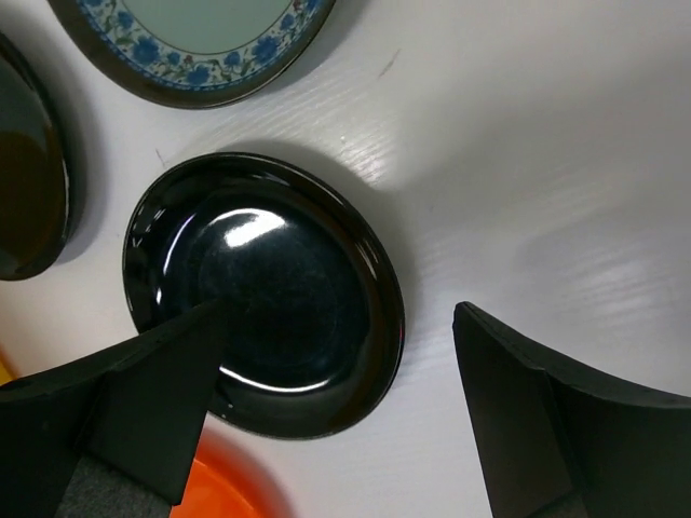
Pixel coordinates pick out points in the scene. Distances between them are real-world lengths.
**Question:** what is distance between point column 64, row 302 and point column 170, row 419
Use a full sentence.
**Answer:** From point column 64, row 302 to point column 170, row 419 it is 21.1 cm.

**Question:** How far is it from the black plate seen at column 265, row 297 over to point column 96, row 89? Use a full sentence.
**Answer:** distance from the black plate seen at column 265, row 297 to point column 96, row 89 is roughly 13.2 cm

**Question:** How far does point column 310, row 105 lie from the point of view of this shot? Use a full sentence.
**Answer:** Seen from the camera, point column 310, row 105 lies at a depth of 17.7 cm.

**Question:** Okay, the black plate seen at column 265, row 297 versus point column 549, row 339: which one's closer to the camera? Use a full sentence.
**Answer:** When the black plate seen at column 265, row 297 and point column 549, row 339 are compared by distance to the camera, the closer is point column 549, row 339.

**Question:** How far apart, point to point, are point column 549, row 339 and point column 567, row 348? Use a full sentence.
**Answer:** The estimated distance from point column 567, row 348 to point column 549, row 339 is 0.8 cm.

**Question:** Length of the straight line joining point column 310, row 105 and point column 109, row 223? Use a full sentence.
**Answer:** In the real scene, point column 310, row 105 and point column 109, row 223 are separated by 13.7 cm, point to point.

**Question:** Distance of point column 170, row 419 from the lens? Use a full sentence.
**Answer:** From where the picture was taken, point column 170, row 419 is about 10.5 cm away.

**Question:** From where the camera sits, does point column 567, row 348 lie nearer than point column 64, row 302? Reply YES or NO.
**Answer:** YES

